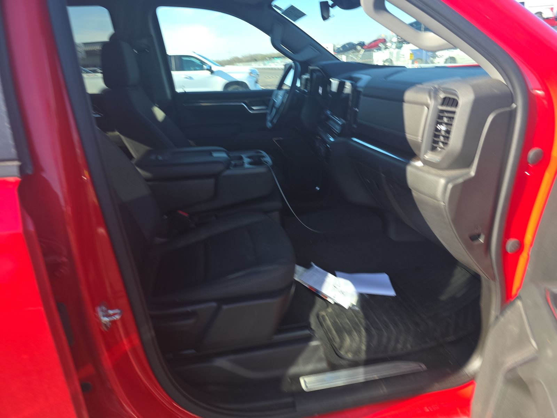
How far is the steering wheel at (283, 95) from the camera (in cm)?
210.7
